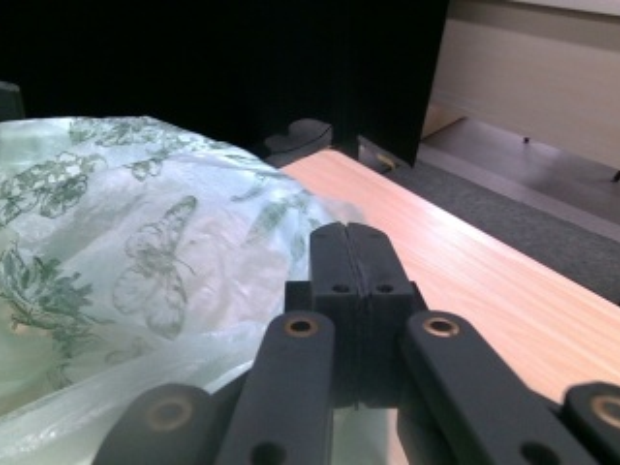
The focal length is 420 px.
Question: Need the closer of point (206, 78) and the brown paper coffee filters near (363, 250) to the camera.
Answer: Brown paper coffee filters not found.

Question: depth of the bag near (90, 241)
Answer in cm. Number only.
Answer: 16

